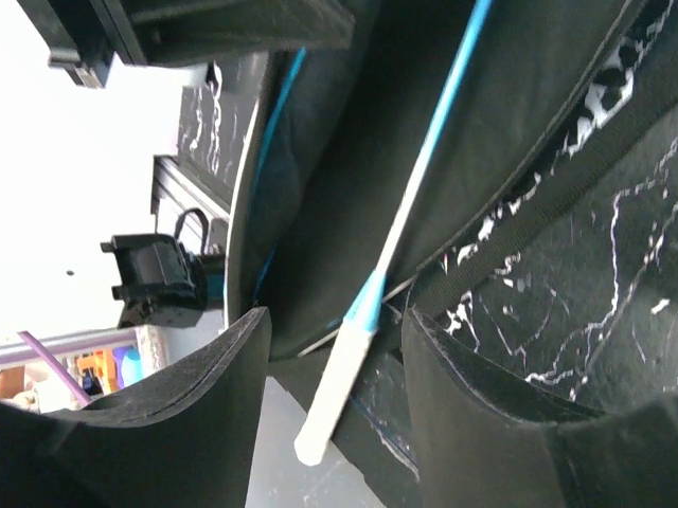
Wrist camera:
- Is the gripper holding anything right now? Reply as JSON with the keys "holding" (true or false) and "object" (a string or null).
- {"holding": false, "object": null}
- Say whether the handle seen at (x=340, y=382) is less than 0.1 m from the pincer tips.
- Nope.
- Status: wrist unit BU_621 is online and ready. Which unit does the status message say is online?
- BU_621
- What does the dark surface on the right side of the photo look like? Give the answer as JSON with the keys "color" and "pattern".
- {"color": "black", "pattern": "white marble-like veins"}
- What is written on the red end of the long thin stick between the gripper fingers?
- The end is white, not red.
